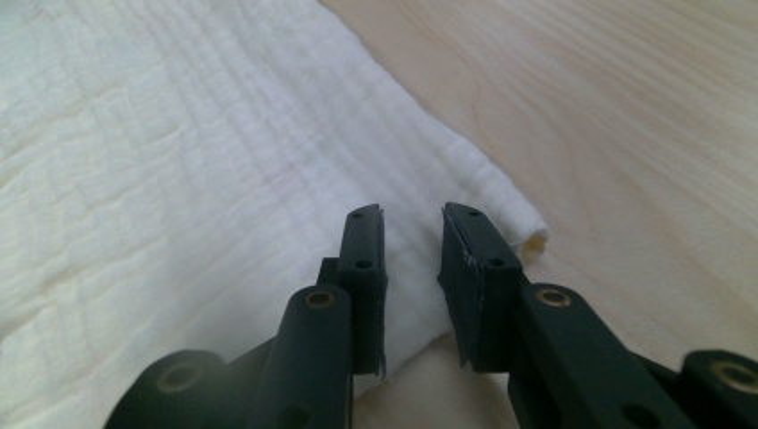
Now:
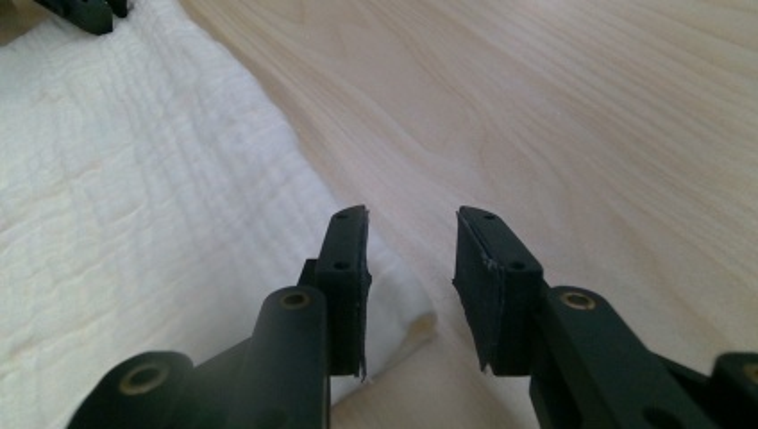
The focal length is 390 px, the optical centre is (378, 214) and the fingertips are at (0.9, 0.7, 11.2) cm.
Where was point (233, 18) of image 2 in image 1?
out of view
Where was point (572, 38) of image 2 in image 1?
out of view
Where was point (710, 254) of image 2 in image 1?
[721, 211]
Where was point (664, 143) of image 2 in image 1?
[667, 97]
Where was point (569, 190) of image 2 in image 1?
[571, 147]
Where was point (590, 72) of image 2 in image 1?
[588, 23]
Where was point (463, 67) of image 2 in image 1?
[451, 17]
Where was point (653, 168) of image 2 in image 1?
[657, 123]
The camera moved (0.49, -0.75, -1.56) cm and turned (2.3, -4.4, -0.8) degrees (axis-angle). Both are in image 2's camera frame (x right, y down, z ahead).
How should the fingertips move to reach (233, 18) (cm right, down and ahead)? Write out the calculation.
In image 1: out of view, so can't triangulate
Depth by eye ≈ 21.9 cm
Right of the camera = (x - centre x) * depth / focal length = (233 - 378) * 21.9 / 390 = -8.1 cm
Down from the camera = (y - centre y) * depth / focal length = (18 - 214) * 21.9 / 390 = -11.0 cm
Offset = (right, down, depth) - fingertips = (-8.1, -11.0, 21.9) - (0.9, 0.7, 11.2) = (-9.0, -11.7, 10.7) cm
If I closed now, would that point be between the fingertips? no
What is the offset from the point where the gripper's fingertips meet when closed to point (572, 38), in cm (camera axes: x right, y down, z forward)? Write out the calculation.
In image 1: out of view, so can't triangulate
Depth by eye ≈ 17.0 cm
Right of the camera = (x - centre x) * depth / focal length = (572 - 378) * 17.0 / 390 = 8.5 cm
Down from the camera = (y - centre y) * depth / focal length = (38 - 214) * 17.0 / 390 = -7.7 cm
Offset = (right, down, depth) - fingertips = (8.5, -7.7, 17.0) - (0.9, 0.7, 11.2) = (7.6, -8.4, 5.8) cm
If I closed now, would that point be between the fingertips? no
